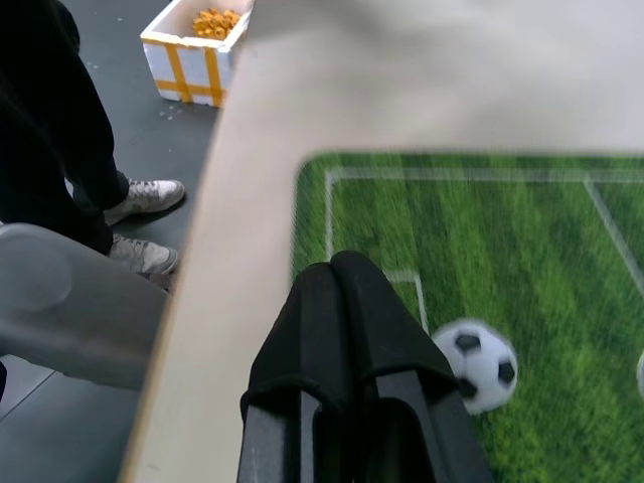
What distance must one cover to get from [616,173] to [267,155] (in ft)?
0.489

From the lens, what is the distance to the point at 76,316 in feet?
1.135

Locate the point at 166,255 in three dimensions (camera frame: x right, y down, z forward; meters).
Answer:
(-0.333, 0.032, 0.882)

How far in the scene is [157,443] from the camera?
110 mm

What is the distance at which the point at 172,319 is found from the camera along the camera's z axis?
129 millimetres

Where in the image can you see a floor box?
[196, 34]

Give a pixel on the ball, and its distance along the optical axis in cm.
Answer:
[481, 364], 11.4 cm

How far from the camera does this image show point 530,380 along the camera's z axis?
118 millimetres

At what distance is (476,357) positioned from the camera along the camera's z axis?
115mm

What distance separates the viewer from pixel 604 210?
0.509ft

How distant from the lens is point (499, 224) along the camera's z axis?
15.1 cm

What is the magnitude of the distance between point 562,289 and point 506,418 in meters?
0.052

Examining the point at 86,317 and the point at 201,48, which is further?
the point at 201,48

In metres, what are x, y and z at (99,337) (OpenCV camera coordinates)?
(-0.200, 0.089, 0.364)

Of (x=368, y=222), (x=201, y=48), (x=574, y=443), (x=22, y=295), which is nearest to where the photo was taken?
(x=574, y=443)

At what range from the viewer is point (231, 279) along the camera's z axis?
138 mm

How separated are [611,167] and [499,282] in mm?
84

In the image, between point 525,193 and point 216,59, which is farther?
point 216,59
